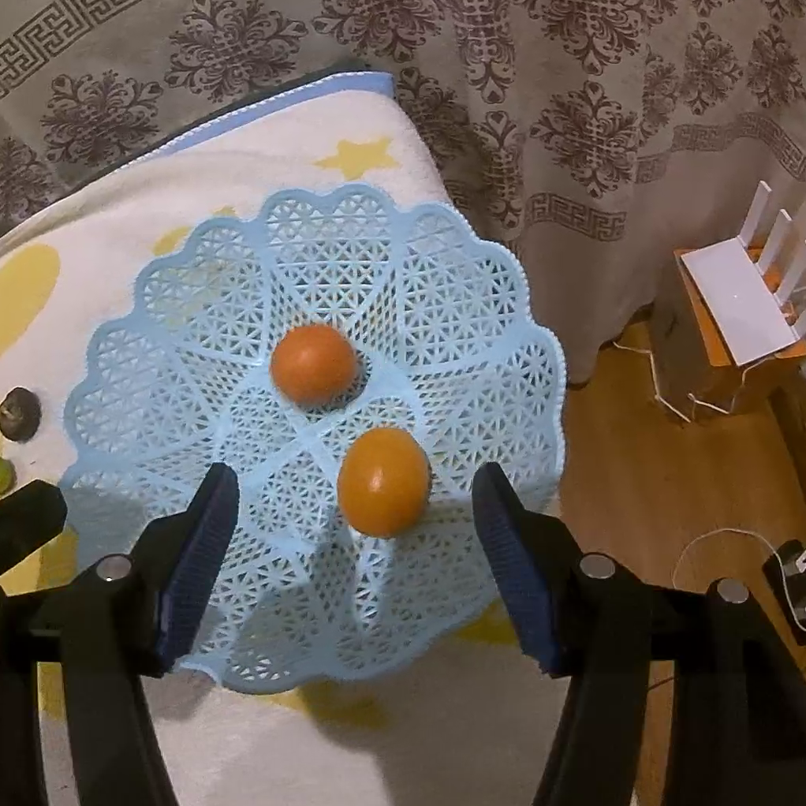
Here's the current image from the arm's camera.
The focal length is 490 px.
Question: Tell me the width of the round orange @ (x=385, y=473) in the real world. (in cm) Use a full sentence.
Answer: The real-world width of the round orange @ (x=385, y=473) is close to 3.6 cm.

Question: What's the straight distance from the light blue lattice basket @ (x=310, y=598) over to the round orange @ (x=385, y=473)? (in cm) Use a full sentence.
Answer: A string stretched from the light blue lattice basket @ (x=310, y=598) to the round orange @ (x=385, y=473) would measure 6.2 cm.

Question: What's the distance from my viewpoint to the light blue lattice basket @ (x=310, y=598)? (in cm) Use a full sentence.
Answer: Looking through the camera, the light blue lattice basket @ (x=310, y=598) is about 17.8 cm away.

